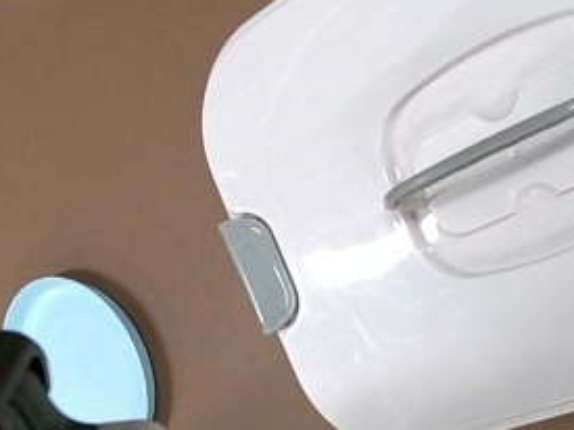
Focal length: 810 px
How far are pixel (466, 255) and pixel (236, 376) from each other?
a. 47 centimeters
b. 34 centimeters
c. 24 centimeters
b
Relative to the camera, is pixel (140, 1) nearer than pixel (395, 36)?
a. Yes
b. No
b
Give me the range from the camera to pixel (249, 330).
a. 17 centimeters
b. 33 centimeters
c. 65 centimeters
c
